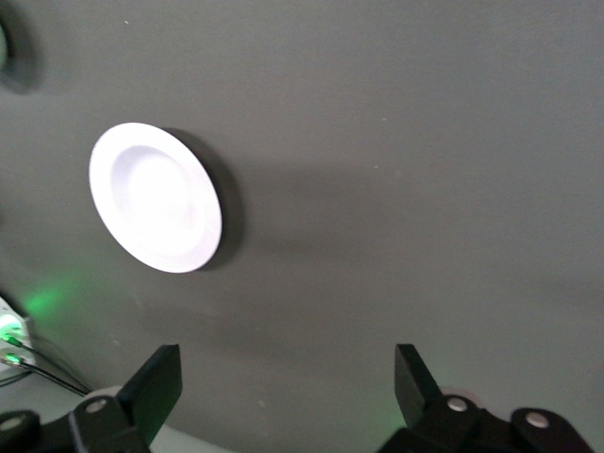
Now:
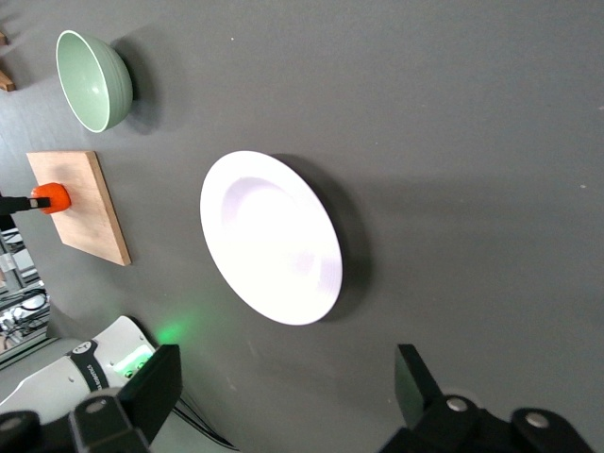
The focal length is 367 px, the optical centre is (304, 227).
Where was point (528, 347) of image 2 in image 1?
[349, 276]
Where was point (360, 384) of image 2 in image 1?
[234, 320]
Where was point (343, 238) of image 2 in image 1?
[223, 201]
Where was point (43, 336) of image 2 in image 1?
out of view
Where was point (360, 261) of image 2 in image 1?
[236, 219]
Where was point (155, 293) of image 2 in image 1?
[26, 257]
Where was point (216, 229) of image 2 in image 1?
[106, 191]
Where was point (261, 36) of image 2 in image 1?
[155, 26]
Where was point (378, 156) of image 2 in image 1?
[251, 137]
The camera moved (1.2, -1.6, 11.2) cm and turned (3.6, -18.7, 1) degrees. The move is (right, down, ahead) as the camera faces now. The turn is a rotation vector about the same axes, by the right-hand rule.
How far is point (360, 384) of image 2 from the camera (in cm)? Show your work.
Same point in image 1: (234, 320)
Lens distortion: small
Without the rotation = (234, 320) rotated by (-3.6, 18.7, -1) degrees = (357, 344)
Disparity in y = 344 - 384 = -40 px
Pixels from centre = 344 - 227 = 117 px
Depth = (focal length × move down - pixels from centre × move ahead) / disparity = (367 × (-1.6) - 117 × 11.2) / (-40) = (-587.2 - 1310.4) / (-40) = -1897.6 / (-40) = 47.4 cm
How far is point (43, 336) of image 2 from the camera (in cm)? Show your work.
Same point in image 1: out of view, so can't triangulate
Depth by eye ≈ 132.9 cm
